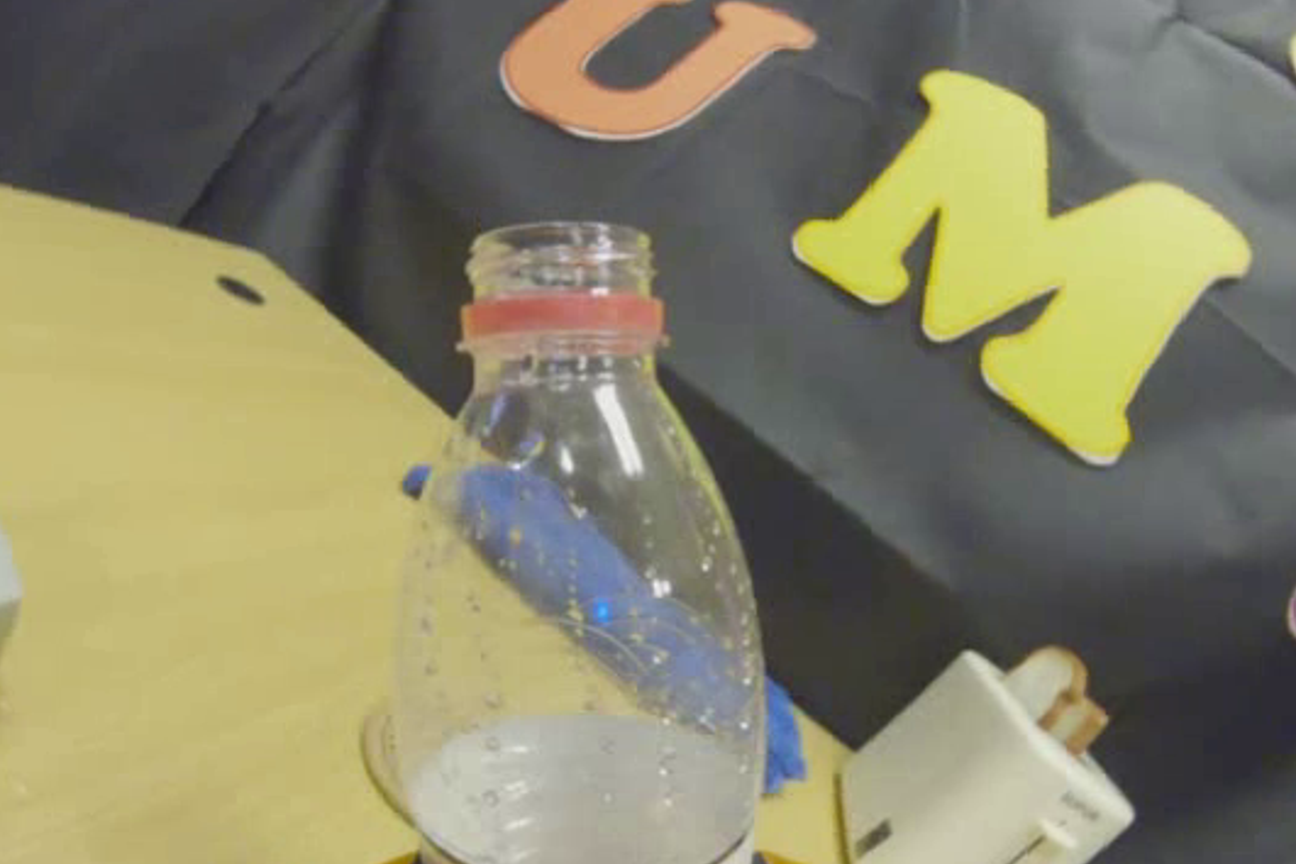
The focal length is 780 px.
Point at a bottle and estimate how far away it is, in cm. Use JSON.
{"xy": [582, 618], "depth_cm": 10.4}
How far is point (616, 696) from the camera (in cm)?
10.5
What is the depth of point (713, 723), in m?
0.111
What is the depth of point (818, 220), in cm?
66.5
